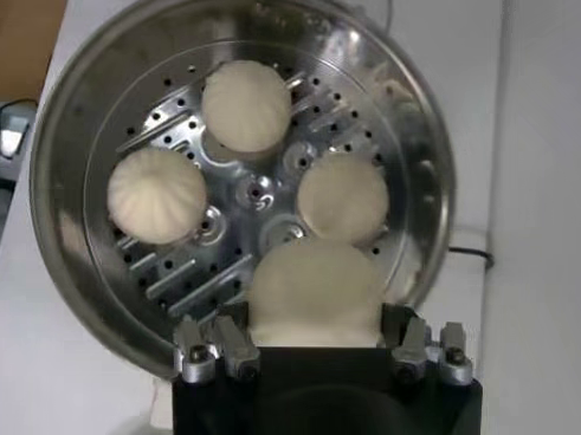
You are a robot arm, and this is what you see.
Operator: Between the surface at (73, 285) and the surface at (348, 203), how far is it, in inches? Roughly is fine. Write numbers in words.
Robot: eight inches
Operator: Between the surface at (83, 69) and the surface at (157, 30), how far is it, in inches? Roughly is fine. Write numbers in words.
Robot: three inches
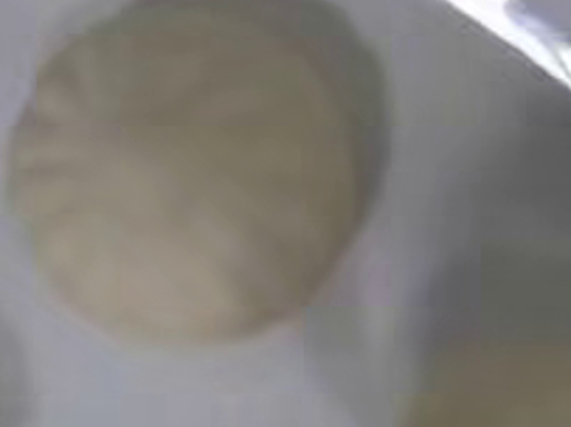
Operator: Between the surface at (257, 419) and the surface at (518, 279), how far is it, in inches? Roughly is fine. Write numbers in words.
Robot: three inches
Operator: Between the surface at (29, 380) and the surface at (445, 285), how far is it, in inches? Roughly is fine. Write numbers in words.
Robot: four inches
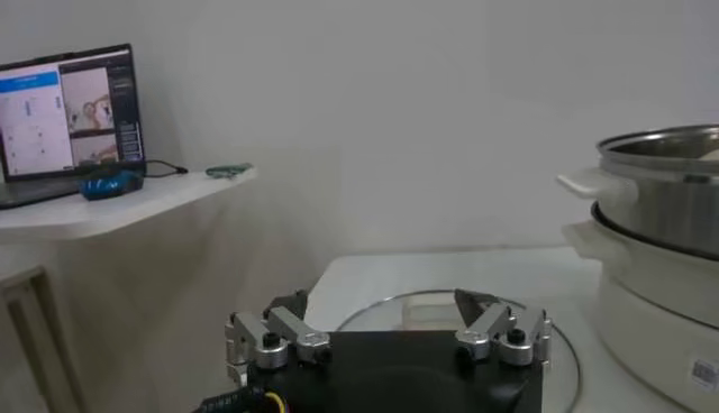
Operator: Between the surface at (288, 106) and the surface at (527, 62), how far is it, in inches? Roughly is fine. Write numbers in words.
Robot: seventeen inches
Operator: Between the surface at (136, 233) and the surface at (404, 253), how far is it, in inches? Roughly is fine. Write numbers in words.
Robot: twenty-five inches
